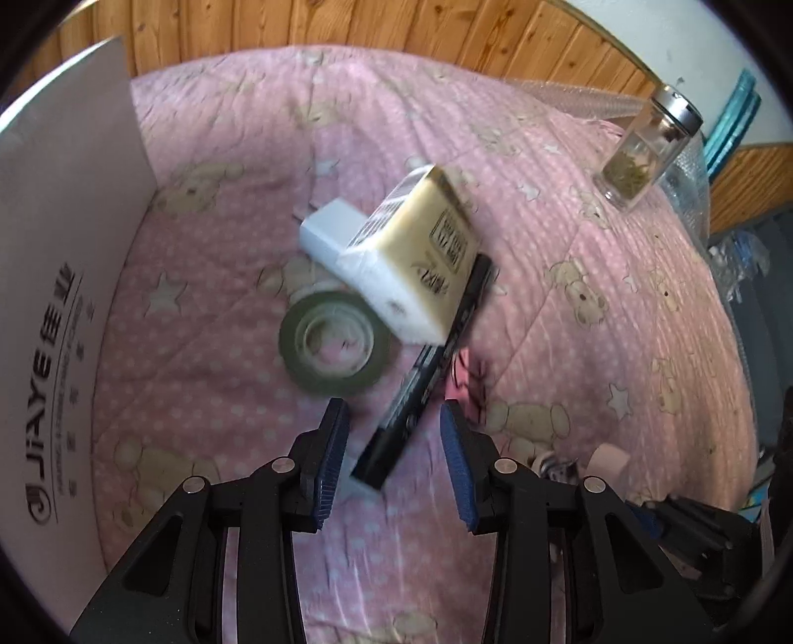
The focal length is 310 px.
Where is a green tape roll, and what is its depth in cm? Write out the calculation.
Pixel: (334, 343)
Edges: (278, 344), (389, 344)
Span in the image = 389 − 278 = 111 px
True span ≈ 4.8 cm
Distance = focal length × true span / span in the image = 310 × 4.8 / 111 = 13.4 cm
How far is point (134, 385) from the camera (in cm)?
10.3
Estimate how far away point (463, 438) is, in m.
0.091
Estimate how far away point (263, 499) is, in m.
0.062
